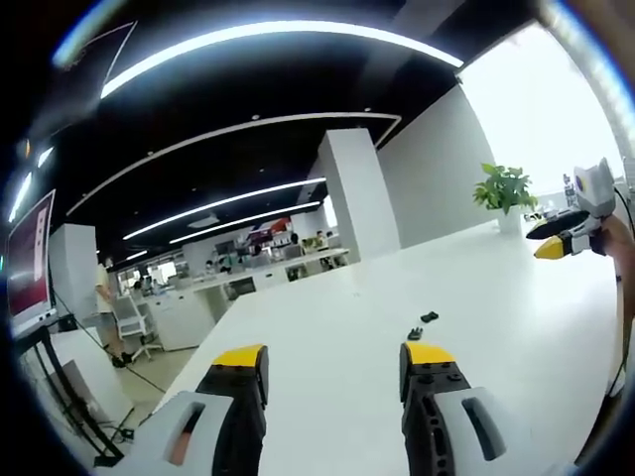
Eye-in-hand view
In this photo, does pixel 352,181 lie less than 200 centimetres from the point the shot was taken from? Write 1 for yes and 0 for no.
0
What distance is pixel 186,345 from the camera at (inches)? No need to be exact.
84 inches
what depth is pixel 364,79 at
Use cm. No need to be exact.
195 centimetres
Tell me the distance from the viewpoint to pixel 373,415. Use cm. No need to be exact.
15 centimetres
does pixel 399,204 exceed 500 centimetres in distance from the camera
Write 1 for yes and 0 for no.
0
